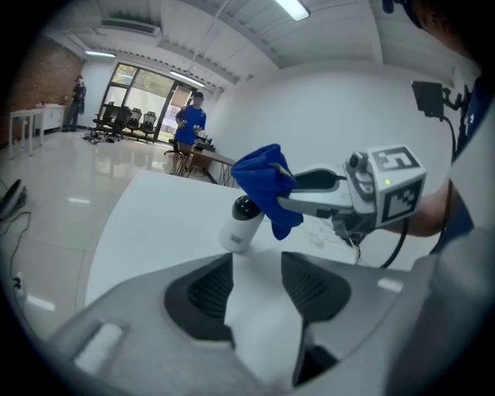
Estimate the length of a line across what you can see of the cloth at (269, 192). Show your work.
Actual size ≈ 6.0 cm
Opposite edges: (255, 203), (293, 176)
Size in pixels = √((293 - 255)² + (203 - 176)²) = 47 px
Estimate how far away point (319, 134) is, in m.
1.02
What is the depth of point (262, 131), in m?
1.61
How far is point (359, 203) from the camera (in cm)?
9.4
